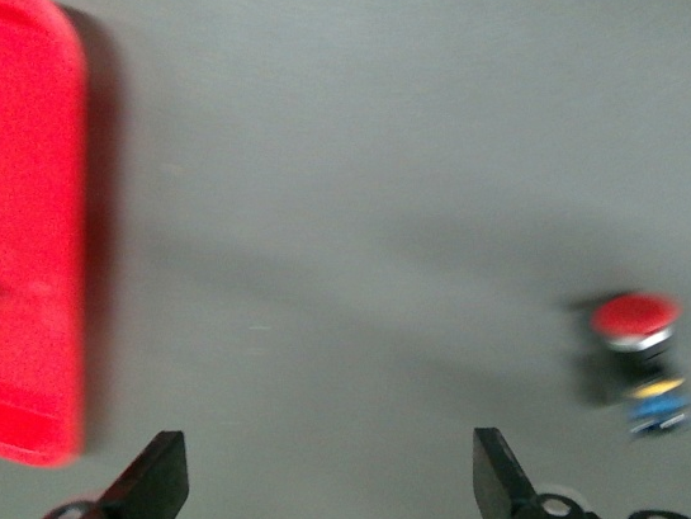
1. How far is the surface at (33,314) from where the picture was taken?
36.7 centimetres
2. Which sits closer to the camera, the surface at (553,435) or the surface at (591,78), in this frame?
the surface at (591,78)
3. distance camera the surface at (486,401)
32.3 centimetres
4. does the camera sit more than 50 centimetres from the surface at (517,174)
no
